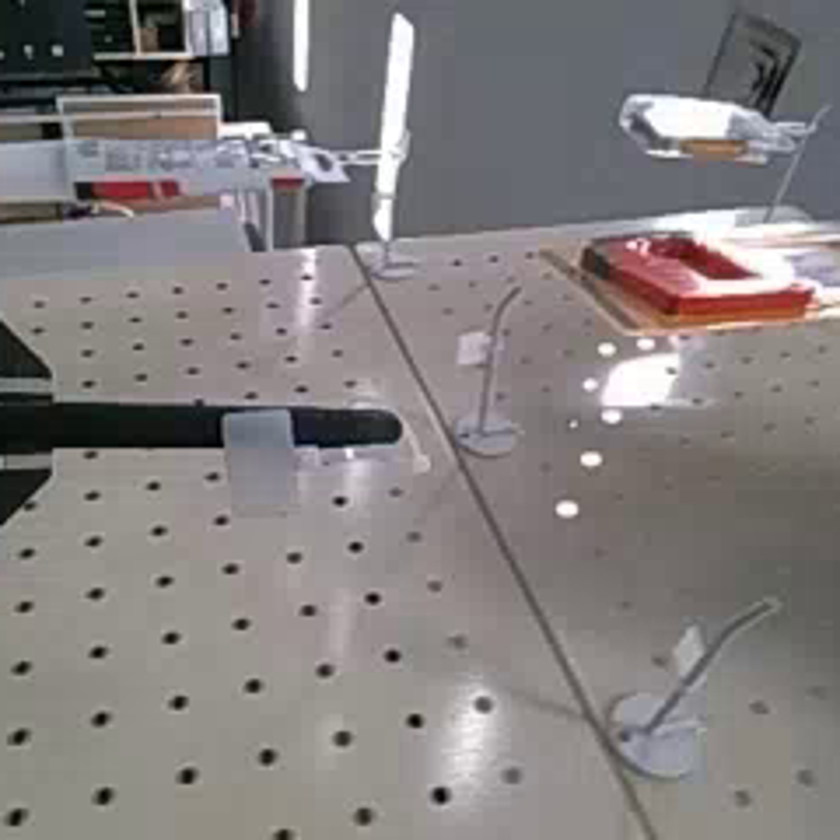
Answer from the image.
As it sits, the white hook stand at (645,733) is 9.4 cm tall.
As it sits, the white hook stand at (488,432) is 6.8 cm tall.
